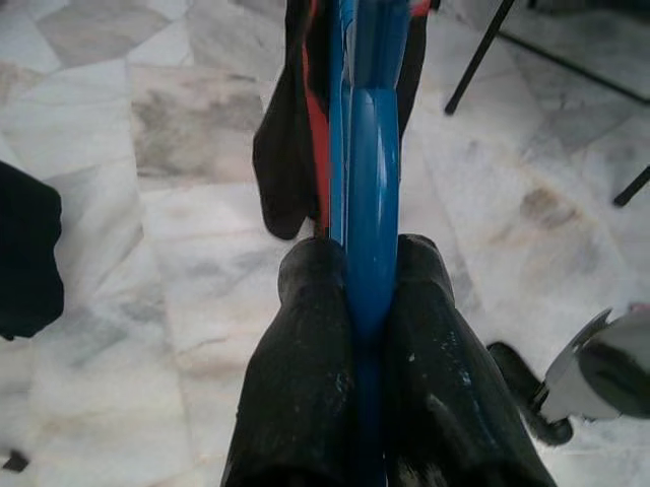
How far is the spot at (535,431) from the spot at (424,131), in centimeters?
about 63.1 centimeters
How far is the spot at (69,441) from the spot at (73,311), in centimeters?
about 23.1 centimeters
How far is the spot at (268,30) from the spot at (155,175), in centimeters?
about 46.8 centimeters
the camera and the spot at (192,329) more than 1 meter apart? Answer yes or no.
no
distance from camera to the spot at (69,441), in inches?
about 28.4 inches
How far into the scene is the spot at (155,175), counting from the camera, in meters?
about 0.894 meters
